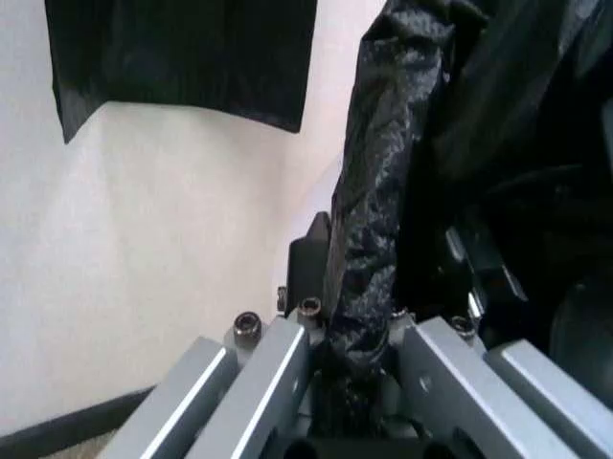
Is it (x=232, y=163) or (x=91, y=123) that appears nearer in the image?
(x=91, y=123)

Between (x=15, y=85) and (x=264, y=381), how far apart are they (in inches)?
14.67

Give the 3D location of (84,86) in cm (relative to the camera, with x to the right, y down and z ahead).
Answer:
(-20.3, -10.1, 28.4)

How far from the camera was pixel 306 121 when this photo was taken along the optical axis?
44.1 centimetres

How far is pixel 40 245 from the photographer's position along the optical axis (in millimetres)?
364

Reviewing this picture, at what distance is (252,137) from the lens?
423 millimetres

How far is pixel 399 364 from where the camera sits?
0.090 m

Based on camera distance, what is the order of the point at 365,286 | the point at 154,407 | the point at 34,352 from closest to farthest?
the point at 154,407
the point at 365,286
the point at 34,352

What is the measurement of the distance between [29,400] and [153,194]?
0.293m

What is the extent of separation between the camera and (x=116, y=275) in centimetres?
42.0

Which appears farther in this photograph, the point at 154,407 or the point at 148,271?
the point at 148,271

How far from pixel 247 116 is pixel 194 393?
0.321 m

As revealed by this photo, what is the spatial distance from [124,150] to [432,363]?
0.391 meters

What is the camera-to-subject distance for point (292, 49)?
327 mm

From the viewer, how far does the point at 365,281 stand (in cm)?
8.8

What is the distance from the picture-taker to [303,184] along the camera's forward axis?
0.483 metres

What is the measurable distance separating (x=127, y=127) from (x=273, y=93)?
0.173 metres

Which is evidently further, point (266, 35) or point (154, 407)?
point (266, 35)

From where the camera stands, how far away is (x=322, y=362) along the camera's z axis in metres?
0.091

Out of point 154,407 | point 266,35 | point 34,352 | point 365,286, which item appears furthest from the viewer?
point 34,352

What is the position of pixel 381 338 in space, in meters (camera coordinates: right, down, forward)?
(0.022, 0.023, 0.088)

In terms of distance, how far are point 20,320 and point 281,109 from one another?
0.383m

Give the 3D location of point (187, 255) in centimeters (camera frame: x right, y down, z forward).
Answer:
(-17.1, 2.7, 45.2)
